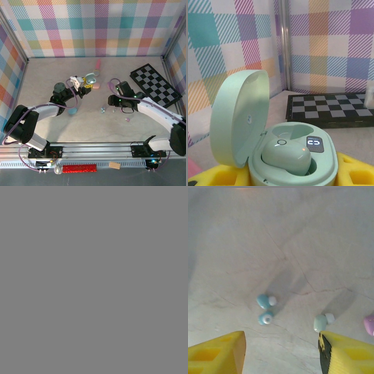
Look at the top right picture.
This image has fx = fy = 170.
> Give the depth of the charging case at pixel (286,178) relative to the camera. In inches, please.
I'd estimate 2.3 in.
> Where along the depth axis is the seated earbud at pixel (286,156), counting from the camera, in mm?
Maybe 65 mm.
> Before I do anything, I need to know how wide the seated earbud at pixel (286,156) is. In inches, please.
roughly 0.5 in
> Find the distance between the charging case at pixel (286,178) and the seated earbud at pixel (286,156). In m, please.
They're about 0.009 m apart.
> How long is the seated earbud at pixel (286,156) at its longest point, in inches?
About 0.8 in, I think.
